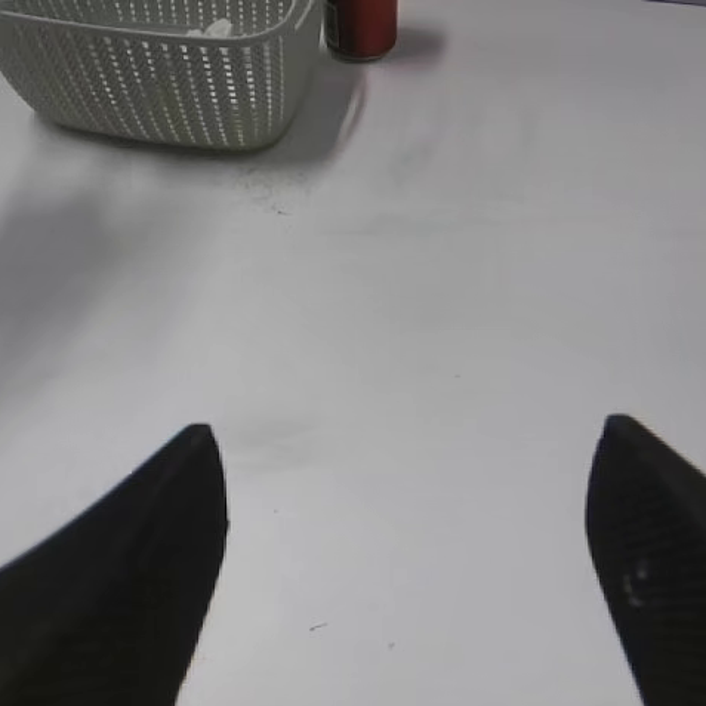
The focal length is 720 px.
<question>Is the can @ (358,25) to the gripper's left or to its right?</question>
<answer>For the can @ (358,25), it's left.</answer>
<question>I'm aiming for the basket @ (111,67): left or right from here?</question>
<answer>left</answer>
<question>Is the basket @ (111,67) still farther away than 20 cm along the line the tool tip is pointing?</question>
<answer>yep</answer>
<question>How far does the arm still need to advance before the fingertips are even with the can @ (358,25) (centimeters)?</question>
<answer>43.1 cm ahead.</answer>
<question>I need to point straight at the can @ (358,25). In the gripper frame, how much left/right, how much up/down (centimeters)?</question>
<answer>You'd move 2.7 cm to the left and 5.5 cm up.</answer>
